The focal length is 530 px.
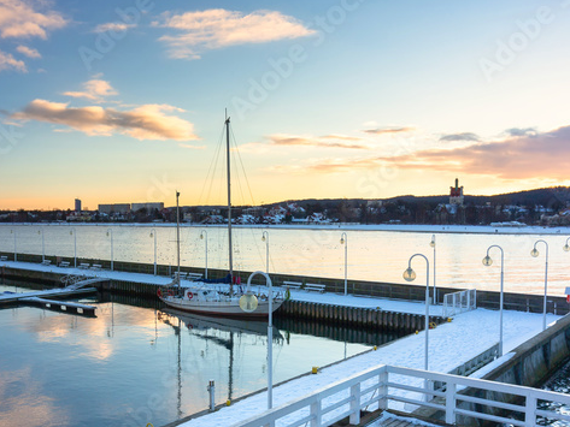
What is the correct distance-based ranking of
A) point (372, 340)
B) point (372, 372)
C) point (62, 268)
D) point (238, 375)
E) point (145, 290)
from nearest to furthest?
point (372, 372) → point (238, 375) → point (372, 340) → point (145, 290) → point (62, 268)

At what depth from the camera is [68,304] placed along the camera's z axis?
43356 mm

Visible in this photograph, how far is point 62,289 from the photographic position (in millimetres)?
50674

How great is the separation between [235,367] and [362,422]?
20006mm

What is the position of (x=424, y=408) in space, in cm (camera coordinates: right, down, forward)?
(328, 476, 1317)

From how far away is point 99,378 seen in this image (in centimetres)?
2594

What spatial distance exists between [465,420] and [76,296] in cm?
4215

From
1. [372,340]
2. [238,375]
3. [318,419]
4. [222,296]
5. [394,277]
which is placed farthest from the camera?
[394,277]

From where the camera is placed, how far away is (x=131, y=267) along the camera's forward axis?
206 feet

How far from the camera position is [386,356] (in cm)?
2206

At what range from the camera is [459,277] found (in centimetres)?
7470

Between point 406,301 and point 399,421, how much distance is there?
2959 cm

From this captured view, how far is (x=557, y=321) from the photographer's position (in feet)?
97.7

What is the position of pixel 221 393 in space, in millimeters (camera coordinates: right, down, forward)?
(-3167, 8789, 25103)

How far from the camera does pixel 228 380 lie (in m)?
27.2

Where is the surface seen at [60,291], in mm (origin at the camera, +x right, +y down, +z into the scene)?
(-21636, 7657, 48663)

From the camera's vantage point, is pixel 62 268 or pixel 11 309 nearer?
pixel 11 309

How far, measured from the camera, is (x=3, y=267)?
64.8m

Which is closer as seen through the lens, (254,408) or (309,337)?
(254,408)

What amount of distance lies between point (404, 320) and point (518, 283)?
3808cm

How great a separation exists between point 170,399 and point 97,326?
58.4 feet

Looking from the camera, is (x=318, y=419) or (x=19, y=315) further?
(x=19, y=315)

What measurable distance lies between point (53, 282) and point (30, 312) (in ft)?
53.8
